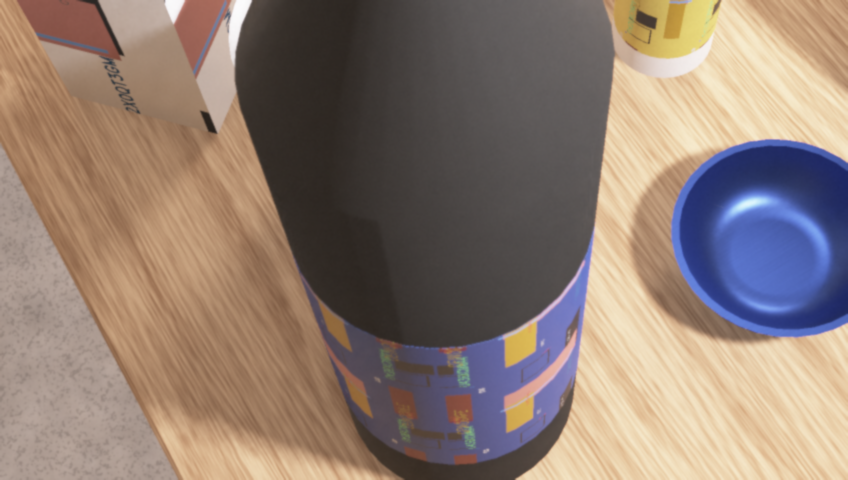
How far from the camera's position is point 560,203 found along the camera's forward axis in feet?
1.030

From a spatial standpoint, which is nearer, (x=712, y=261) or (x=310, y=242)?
(x=310, y=242)

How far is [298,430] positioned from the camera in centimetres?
51.9

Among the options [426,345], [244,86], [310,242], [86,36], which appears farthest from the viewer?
[86,36]

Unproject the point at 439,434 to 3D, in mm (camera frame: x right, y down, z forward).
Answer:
(5, 63, 438)

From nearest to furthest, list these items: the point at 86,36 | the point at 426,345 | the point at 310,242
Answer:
the point at 310,242, the point at 426,345, the point at 86,36

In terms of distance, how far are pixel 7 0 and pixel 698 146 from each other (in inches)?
12.36

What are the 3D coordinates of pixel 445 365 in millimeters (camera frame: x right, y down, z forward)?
(6, 35, 377)

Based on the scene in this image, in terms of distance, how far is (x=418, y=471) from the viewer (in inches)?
19.17

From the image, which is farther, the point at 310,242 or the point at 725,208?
the point at 725,208

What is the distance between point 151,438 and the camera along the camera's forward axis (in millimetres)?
1461

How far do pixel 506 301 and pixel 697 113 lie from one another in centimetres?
25.0

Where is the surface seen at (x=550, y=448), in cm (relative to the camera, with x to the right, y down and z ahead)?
(4.7, 7.8, 50.8)

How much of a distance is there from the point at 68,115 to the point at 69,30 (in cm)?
6.2

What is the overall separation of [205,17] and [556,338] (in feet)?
0.703

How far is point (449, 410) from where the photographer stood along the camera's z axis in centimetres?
41.4

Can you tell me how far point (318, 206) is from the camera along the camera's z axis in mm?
302

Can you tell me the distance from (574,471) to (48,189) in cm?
24.8

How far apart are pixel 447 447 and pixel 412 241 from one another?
163 mm

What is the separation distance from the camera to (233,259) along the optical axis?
1.809 ft

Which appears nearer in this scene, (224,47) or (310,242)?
(310,242)

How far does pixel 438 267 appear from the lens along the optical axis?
316 mm

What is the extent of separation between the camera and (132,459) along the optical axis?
1452 mm
